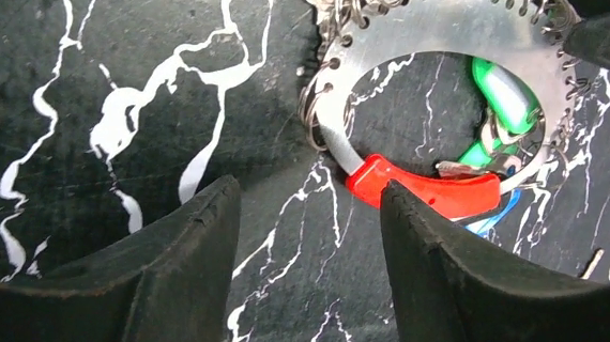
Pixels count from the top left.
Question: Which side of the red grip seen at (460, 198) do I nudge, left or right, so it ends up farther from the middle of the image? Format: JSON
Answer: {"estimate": "left"}

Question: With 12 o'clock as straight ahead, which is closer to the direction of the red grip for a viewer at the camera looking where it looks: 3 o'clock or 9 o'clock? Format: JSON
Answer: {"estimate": "3 o'clock"}

